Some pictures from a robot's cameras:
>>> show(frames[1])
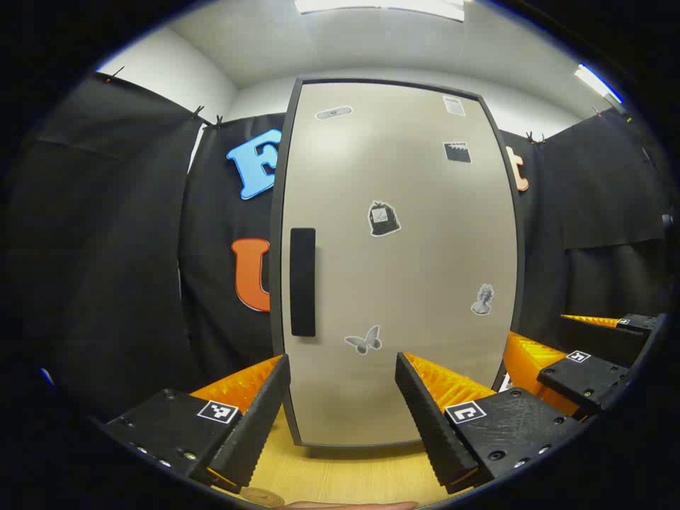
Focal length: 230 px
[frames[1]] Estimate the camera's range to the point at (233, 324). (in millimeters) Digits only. 767
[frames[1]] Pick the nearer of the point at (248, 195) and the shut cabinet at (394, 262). shut cabinet at (394, 262)
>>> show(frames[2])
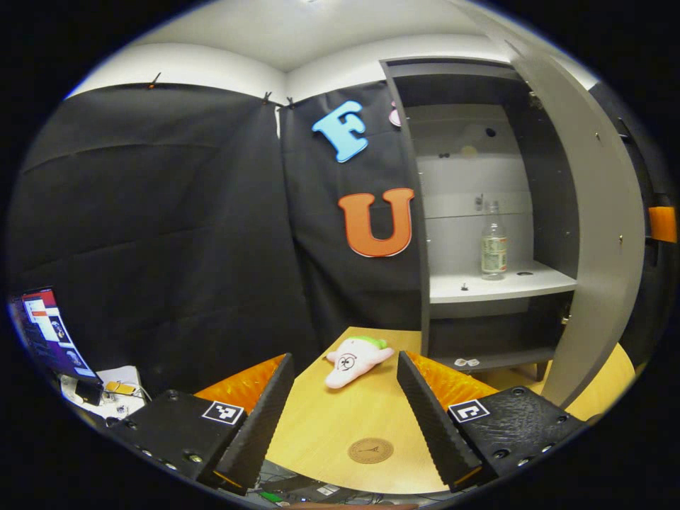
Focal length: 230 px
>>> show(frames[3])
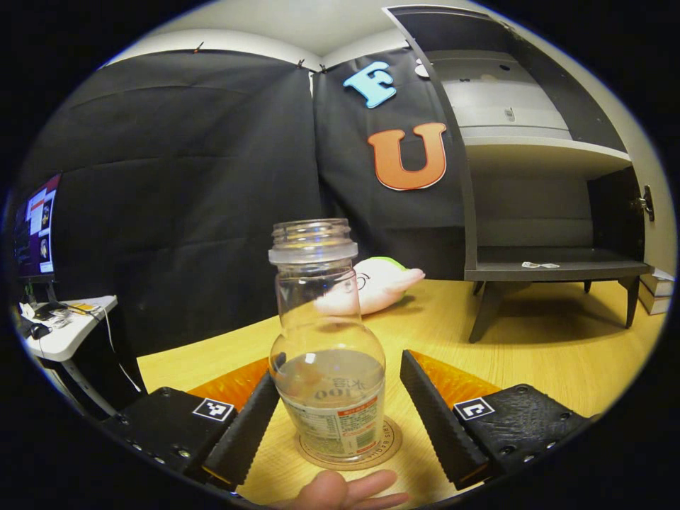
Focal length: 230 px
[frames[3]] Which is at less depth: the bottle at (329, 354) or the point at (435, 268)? bottle at (329, 354)
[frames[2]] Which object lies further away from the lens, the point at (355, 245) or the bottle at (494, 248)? point at (355, 245)
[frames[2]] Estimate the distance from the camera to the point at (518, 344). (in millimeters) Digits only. 430
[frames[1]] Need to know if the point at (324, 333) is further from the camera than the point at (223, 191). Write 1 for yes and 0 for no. 0
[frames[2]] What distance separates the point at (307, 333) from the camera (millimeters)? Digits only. 1039
